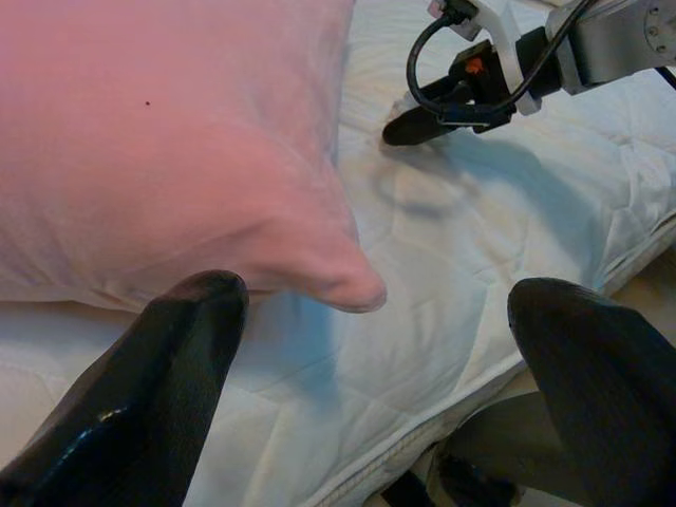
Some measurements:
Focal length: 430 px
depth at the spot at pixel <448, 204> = 0.354 m.
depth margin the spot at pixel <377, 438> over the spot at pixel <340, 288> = 0.105 m.
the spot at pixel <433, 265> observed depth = 0.318 m.
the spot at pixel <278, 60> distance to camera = 0.206 m.
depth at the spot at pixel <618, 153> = 0.453 m.
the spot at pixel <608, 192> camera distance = 0.422 m.
